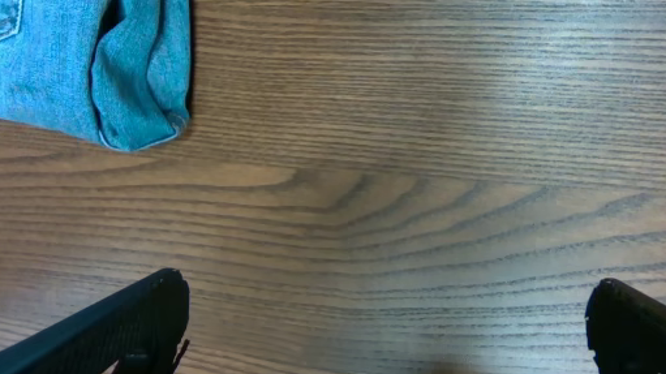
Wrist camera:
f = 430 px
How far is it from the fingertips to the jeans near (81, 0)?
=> The fingertips are 210 mm from the jeans near (81, 0).
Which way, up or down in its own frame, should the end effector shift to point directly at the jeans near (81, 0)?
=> To aim directly at the jeans near (81, 0), the end effector must shift, in its own frame, up.
